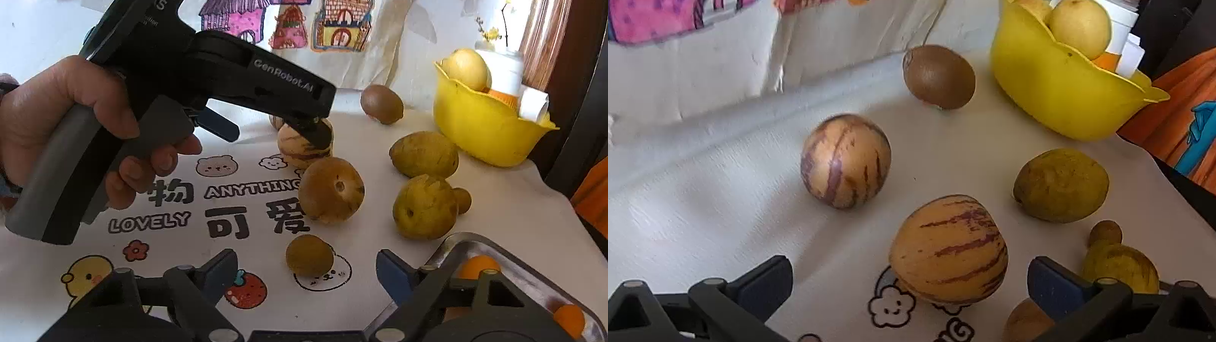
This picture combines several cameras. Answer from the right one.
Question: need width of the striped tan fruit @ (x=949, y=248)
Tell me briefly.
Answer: Maybe 4.9 centimetres.

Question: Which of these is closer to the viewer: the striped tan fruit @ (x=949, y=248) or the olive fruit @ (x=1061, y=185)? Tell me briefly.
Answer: Should be the striped tan fruit.

